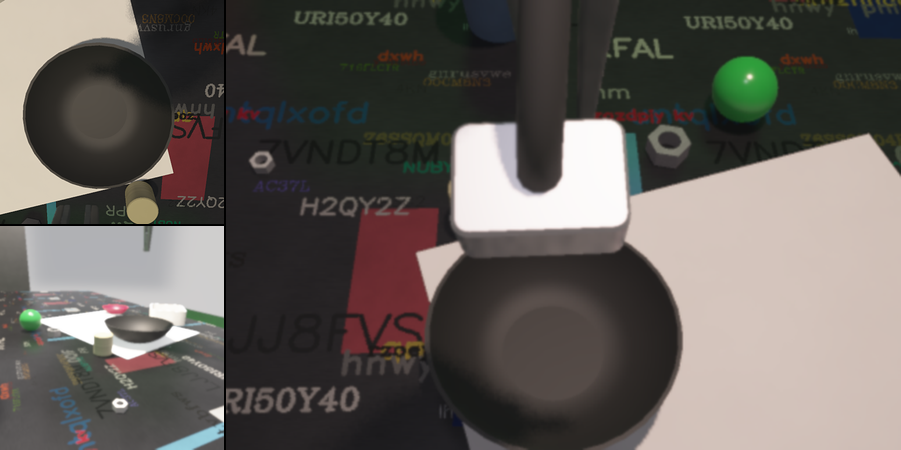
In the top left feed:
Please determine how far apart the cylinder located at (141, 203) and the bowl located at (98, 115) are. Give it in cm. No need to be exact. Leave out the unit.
12
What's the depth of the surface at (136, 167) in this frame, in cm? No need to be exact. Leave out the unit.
28
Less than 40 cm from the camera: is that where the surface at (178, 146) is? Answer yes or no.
Yes
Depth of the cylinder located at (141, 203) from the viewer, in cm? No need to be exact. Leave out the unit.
29
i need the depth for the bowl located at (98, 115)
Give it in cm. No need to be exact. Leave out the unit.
30
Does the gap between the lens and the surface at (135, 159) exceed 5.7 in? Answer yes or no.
Yes
